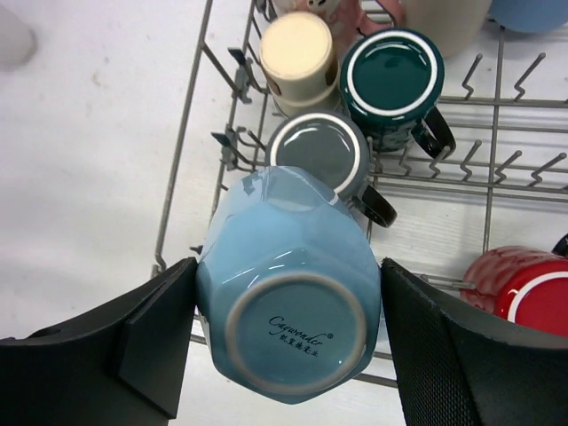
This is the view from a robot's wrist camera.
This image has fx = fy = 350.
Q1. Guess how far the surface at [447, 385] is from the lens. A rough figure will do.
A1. Approximately 8 centimetres

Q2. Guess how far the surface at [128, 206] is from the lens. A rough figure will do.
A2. Approximately 46 centimetres

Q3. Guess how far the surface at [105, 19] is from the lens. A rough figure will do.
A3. Approximately 51 centimetres

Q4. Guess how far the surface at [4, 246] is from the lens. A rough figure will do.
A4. Approximately 49 centimetres

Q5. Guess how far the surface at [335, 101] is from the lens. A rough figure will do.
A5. Approximately 35 centimetres

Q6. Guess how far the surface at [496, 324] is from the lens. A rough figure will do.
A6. Approximately 8 centimetres

